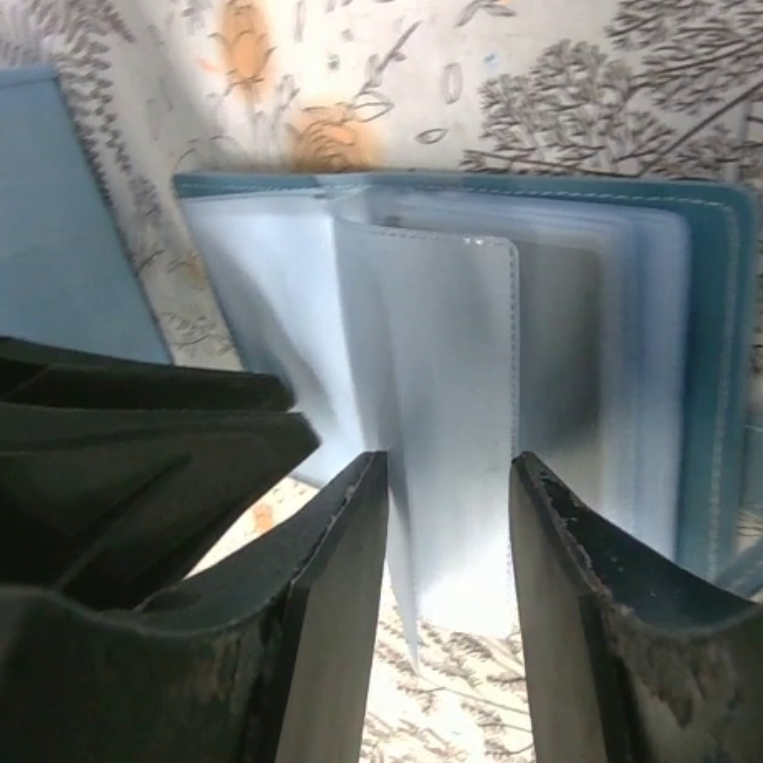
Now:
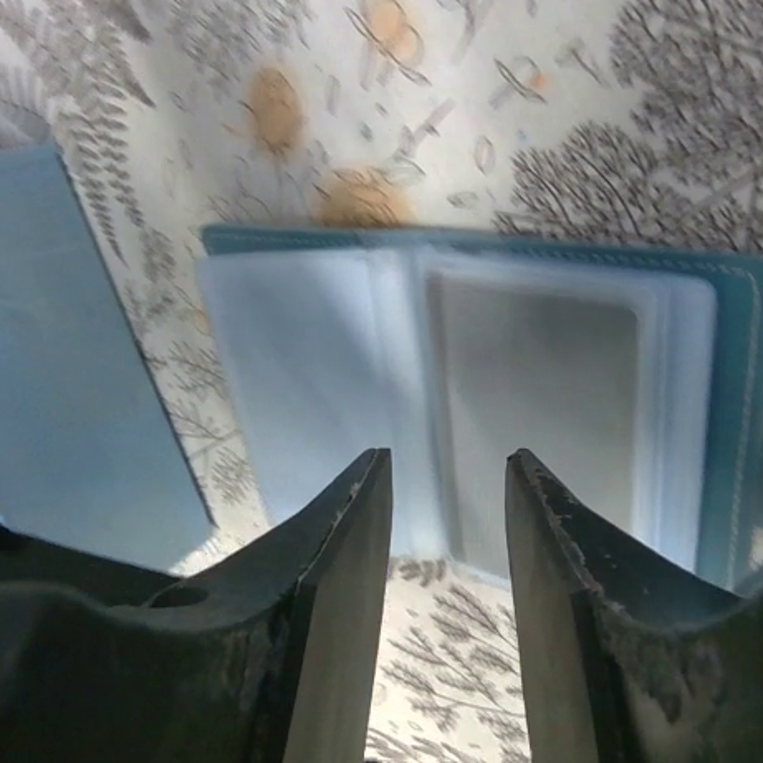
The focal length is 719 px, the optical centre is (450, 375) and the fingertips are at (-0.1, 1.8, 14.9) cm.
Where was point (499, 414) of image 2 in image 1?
[465, 386]
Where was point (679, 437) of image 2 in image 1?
[652, 404]
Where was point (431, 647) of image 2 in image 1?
[412, 627]
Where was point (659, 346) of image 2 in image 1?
[632, 302]
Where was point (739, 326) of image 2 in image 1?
[715, 270]
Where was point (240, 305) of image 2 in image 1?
[214, 259]
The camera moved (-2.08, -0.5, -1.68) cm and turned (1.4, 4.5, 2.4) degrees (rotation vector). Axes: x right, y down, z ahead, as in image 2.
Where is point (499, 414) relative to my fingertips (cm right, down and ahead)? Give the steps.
Same point in image 1: (465, 386)
Lens distortion: small
Corrected for the turn = (465, 386) rotated by (-1.4, -4.5, -2.4) degrees = (409, 404)
Parallax in x = 409 - 499 = -90 px
Pixels from centre = 409 - 450 = -41 px
Depth = (focal length * move right - pixels from centre * move ahead) / parallax = (719 * (-2.08) - (-41) * (-1.68)) / (-90) = (-1495.52 - 68.88) / (-90) = -1564.4 / (-90) = 17.4 cm
Right of the camera = (x - centre x) * depth / focal length = (499 - 450) * 17.4 / 719 = 1.2 cm
Down from the camera = (y - centre y) * depth / focal length = (414 - 375) * 17.4 / 719 = 0.9 cm
From the fingertips = (right, down, depth) - fingertips = (1.2, 0.9, 17.4) - (-0.1, 1.8, 14.9) = (1.3, -0.9, 2.5) cm
Would closing now pinch that exact spot? no
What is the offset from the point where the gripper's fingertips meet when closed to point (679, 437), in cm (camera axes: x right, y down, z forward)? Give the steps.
Same point in image 1: (652, 404)
Lens distortion: small
Corrected for the turn = (652, 404) rotated by (-1.4, -4.5, -2.4) degrees = (594, 414)
Parallax in x = 594 - 679 = -85 px
Pixels from centre = 594 - 450 = 144 px
Depth = (focal length * move right - pixels from centre * move ahead) / parallax = (719 * (-2.08) - 144 * (-1.68)) / (-85) = (-1495.52 - (-241.92)) / (-85) = -1253.6 / (-85) = 14.7 cm
Right of the camera = (x - centre x) * depth / focal length = (679 - 450) * 14.7 / 719 = 4.7 cm
Down from the camera = (y - centre y) * depth / focal length = (437 - 375) * 14.7 / 719 = 1.3 cm
From the fingertips = (right, down, depth) - fingertips = (4.7, 1.3, 14.7) - (-0.1, 1.8, 14.9) = (4.8, -0.5, -0.2) cm
Would closing now pinch that exact spot? maybe
